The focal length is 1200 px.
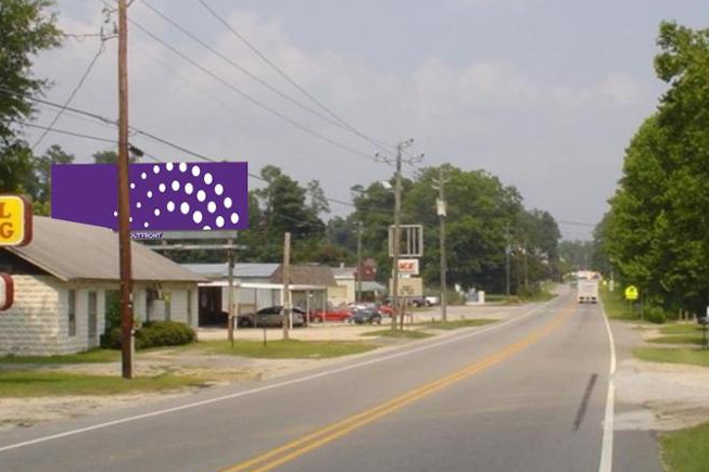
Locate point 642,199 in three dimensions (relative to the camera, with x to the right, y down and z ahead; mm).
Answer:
(19171, -2458, 79345)

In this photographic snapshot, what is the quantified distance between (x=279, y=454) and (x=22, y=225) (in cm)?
1598

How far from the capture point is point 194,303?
59177mm

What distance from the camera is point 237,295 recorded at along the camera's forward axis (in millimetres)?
75454

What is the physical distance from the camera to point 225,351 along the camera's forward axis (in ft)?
150

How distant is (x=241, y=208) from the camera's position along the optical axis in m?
48.4

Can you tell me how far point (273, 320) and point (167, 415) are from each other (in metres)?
51.2

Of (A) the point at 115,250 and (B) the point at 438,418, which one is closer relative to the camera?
(B) the point at 438,418

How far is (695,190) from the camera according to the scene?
46813 millimetres

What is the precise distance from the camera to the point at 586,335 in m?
57.5

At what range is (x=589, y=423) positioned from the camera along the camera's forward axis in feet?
61.6

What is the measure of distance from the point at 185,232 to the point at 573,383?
1045 inches

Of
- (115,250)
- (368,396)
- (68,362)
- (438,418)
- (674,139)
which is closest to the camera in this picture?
(438,418)

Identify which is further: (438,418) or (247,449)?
(438,418)

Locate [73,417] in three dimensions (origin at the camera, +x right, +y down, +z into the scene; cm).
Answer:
(-504, 325, 2167)

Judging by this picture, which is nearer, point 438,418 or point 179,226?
point 438,418

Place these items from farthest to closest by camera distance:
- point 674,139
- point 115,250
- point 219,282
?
1. point 219,282
2. point 115,250
3. point 674,139

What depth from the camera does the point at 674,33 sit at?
4165 centimetres

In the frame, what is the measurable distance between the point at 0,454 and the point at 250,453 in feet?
11.1

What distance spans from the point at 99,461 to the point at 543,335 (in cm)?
4386

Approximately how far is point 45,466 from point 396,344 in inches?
1527

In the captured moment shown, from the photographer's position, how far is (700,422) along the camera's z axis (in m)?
18.8

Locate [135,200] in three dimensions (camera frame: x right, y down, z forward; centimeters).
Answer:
(-917, -150, 5043)
